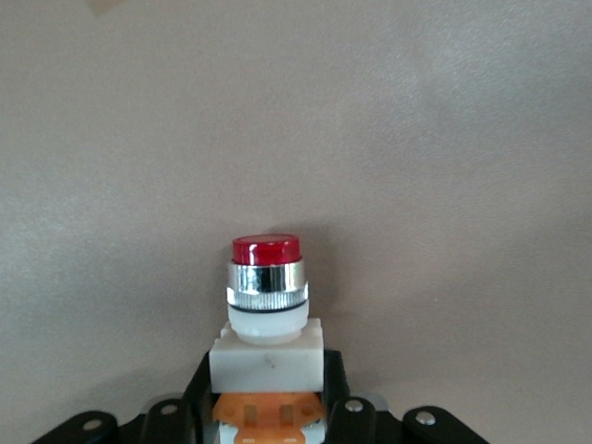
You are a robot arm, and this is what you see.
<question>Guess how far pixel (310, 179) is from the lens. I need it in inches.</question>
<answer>roughly 6.0 in</answer>
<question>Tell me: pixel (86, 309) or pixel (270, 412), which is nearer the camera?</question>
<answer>pixel (270, 412)</answer>
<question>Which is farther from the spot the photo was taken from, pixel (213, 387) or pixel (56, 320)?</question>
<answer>pixel (56, 320)</answer>
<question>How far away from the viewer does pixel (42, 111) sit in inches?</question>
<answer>roughly 6.0 in</answer>
